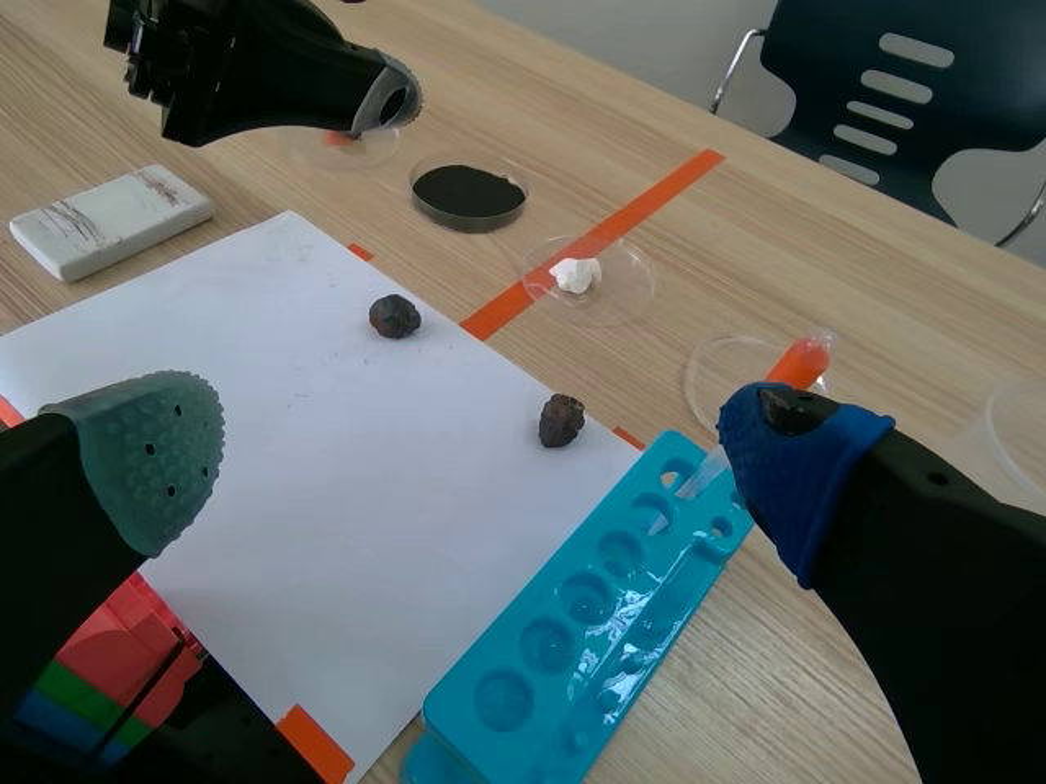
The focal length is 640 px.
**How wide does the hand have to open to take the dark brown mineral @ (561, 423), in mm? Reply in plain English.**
The span of the dark brown mineral @ (561, 423) from edge to edge is 22 millimetres.

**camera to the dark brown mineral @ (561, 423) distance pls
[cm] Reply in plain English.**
From where the picture was taken, the dark brown mineral @ (561, 423) is about 33.3 centimetres away.

